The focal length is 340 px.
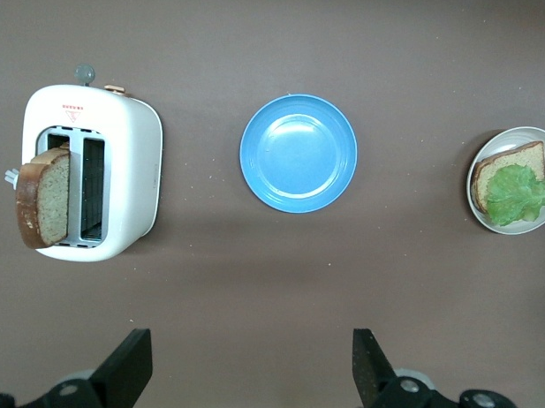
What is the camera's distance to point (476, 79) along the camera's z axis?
60.1 centimetres

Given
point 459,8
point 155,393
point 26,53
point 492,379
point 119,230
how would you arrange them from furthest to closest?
1. point 492,379
2. point 155,393
3. point 459,8
4. point 26,53
5. point 119,230

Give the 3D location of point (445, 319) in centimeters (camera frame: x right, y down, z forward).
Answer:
(34.8, 23.2, 67.8)

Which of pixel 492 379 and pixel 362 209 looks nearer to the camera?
pixel 362 209

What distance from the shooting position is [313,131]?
0.586 m

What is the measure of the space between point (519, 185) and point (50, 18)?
82.4cm

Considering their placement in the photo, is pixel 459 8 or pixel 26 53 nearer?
pixel 26 53

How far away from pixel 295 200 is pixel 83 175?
0.327m

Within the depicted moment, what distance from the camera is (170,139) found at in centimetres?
57.8

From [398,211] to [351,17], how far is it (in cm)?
34.7

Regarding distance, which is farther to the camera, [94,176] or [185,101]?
[185,101]

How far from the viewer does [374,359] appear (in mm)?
120

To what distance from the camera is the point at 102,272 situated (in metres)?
0.608

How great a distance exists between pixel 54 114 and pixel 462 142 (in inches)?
25.29

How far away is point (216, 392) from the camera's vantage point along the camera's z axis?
0.665 m

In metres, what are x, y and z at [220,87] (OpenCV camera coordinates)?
(-0.087, -0.193, 0.570)

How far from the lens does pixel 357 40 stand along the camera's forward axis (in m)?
0.575

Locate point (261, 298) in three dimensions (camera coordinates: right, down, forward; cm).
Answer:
(-2.0, 17.6, 63.9)

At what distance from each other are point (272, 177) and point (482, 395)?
20.21 inches

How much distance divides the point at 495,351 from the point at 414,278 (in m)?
0.252

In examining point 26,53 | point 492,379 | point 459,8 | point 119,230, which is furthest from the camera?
point 492,379

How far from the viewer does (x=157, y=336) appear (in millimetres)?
636

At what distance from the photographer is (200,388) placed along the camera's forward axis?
2.168 ft
